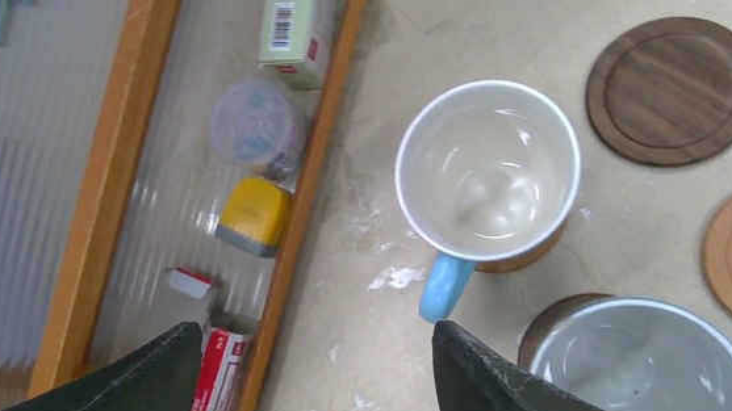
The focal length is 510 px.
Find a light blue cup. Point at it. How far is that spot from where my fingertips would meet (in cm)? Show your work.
Where the fingertips would meet: pixel (315, 332), depth ≈ 14.8 cm
Light blue cup: pixel (485, 170), depth ≈ 32.4 cm
Ahead = object depth − fingertip depth = 32.4 − 14.8 = 17.6 cm
Right of the fingertips ≈ 9.8 cm
Down from the fingertips ≈ -7.3 cm
Distance = √(ahead² + right² + down²) = √(17.6² + 9.8² + (-7.3)²) = 21.4 cm
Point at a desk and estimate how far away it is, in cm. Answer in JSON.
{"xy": [442, 5], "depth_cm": 35.7}
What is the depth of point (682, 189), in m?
0.297
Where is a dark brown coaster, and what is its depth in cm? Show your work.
Pixel: (670, 91)
Opposite edges: (671, 17), (671, 166)
Span in the image = 166 − 17 = 149 px
Real span ≈ 9.0 cm
Distance = focal length × real span ÷ span in the image = 510 × 9.0 ÷ 149 = 30.8 cm
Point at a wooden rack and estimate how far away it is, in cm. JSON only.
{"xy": [114, 150], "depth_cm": 24.5}
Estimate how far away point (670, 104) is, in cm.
29.7
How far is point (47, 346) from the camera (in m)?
0.252
